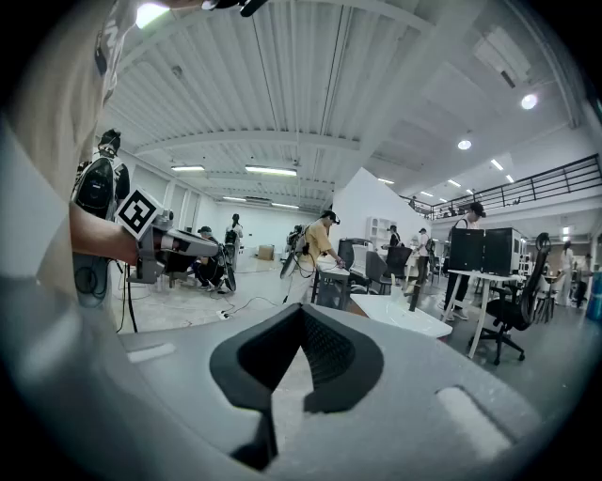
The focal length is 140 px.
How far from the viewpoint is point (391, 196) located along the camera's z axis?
4.112m

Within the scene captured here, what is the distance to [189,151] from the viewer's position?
2629 millimetres

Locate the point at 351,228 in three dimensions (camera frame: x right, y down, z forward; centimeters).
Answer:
(142.6, -24.3, 384.3)

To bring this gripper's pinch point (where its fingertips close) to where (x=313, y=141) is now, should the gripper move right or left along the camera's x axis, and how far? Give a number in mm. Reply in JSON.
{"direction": "right", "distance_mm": 216}

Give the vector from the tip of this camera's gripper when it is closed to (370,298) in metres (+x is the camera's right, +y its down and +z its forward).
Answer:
(0.540, 0.413, 0.869)

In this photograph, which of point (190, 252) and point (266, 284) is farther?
point (266, 284)

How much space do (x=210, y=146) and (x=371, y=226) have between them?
457.5 centimetres

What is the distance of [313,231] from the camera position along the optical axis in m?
1.926

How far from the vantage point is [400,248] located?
2.146 m

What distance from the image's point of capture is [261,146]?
2489mm

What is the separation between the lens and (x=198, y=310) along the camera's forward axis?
5.554 feet

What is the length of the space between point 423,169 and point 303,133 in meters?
7.182

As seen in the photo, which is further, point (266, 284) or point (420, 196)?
point (420, 196)

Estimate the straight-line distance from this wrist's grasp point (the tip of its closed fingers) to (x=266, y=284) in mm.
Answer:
3388

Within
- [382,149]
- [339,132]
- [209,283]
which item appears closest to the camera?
[339,132]

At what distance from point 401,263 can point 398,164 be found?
6.372 meters

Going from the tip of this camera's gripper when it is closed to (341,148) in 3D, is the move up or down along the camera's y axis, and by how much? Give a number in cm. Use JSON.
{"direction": "up", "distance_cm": 144.4}

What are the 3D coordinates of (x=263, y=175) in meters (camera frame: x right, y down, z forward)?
(-1.045, -1.791, 3.834)

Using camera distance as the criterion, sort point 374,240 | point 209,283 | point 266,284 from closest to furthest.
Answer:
point 209,283 → point 266,284 → point 374,240

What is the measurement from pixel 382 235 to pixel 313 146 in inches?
127.99

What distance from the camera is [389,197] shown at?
13.449ft

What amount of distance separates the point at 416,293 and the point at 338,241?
291.1 centimetres

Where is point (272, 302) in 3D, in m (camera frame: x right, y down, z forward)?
(-0.498, 1.155, 2.386)

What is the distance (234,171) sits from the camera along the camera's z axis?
3717 mm

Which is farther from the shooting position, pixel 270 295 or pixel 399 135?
pixel 399 135

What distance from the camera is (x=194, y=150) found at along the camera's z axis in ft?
8.573

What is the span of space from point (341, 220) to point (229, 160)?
10.811ft
